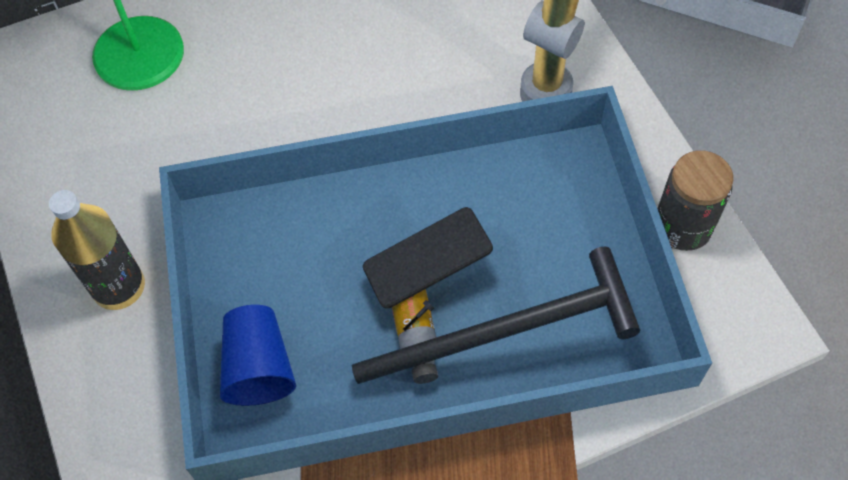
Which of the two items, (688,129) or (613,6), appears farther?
(613,6)

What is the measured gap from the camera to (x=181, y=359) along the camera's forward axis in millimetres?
1181

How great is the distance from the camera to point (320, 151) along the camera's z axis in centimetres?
133.2

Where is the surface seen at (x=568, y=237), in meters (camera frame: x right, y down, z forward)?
(0.187, -0.003, 1.325)

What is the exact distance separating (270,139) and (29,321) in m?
0.394

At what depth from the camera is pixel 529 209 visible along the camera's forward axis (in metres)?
1.347

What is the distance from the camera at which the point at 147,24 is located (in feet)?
4.906

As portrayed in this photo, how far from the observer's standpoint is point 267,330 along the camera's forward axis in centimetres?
119.6

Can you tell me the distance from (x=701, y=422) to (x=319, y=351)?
1.177 m

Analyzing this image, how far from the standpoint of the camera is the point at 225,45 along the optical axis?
1.496 m

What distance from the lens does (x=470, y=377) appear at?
123.8 centimetres

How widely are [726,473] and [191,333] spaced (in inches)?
51.02

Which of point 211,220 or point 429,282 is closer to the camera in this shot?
point 429,282

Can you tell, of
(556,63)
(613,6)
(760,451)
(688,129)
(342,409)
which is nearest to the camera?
(342,409)

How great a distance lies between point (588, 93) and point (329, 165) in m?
0.355

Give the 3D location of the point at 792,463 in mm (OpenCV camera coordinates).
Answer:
(761, 462, 2114)

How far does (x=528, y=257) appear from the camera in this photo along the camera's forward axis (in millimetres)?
1313
